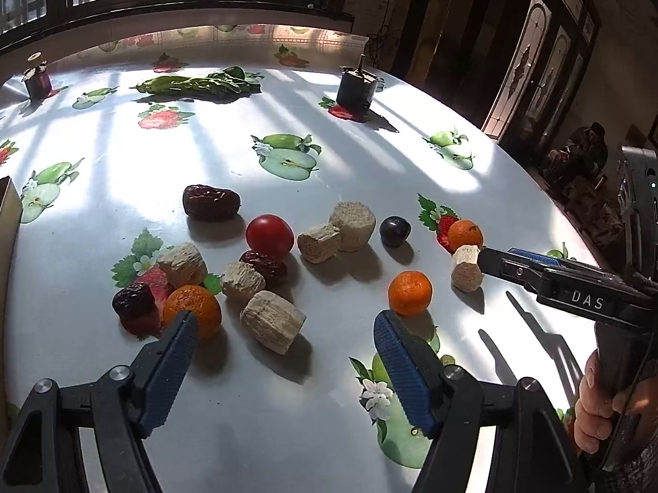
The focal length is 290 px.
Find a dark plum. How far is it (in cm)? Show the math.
Pixel: (395, 230)
Opposite edges: (386, 248), (400, 217)
Size in the image = sqrt((400 - 386)^2 + (248 - 217)^2) = 34 px
Actual size: about 2.8 cm
Depth = focal length * actual size / size in the image = 290 * 2.8 / 34 = 23.9 cm
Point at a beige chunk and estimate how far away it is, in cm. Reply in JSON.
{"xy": [273, 321], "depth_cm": 14.6}
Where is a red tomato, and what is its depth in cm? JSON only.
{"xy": [270, 236], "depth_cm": 18.8}
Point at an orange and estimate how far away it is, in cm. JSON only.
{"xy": [411, 293], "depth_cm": 17.1}
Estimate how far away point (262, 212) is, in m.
0.23
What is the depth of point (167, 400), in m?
0.07
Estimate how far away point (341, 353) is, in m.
0.16
